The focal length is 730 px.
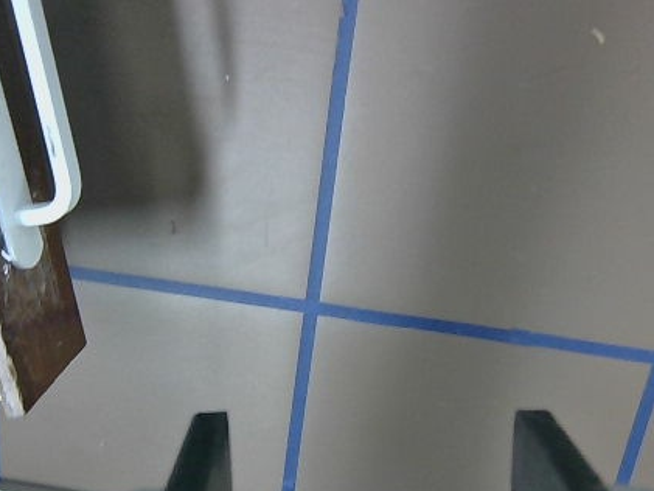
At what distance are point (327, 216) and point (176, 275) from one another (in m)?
0.114

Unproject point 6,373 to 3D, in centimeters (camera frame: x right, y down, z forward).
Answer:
(-14.6, 5.9, 32.9)

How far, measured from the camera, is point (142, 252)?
0.501 meters

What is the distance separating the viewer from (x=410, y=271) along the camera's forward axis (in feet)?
1.592

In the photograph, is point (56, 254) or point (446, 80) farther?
point (446, 80)

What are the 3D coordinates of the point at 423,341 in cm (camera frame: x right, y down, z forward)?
(6.6, 6.6, 50.0)

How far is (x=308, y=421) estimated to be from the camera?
52.9cm

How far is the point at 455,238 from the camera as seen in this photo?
47.5 cm

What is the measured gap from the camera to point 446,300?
0.489 meters

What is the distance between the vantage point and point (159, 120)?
0.471 metres

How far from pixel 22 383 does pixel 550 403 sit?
34.6 cm

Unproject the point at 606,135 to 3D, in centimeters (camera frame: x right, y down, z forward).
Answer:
(17.0, -6.6, 44.6)

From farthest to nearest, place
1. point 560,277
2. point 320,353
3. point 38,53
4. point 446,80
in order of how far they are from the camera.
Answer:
point 320,353 → point 560,277 → point 446,80 → point 38,53

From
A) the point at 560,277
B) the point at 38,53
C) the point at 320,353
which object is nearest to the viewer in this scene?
the point at 38,53

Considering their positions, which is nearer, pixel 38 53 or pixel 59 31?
pixel 38 53

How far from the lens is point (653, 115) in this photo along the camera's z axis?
439mm

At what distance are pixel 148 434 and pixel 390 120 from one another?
0.296 m

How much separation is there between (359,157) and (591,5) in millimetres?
160

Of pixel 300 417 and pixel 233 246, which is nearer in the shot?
pixel 233 246

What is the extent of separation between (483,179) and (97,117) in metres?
0.252

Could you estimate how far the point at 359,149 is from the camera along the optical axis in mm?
463

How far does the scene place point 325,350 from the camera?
20.06 inches

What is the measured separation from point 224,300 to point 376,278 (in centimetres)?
10.7
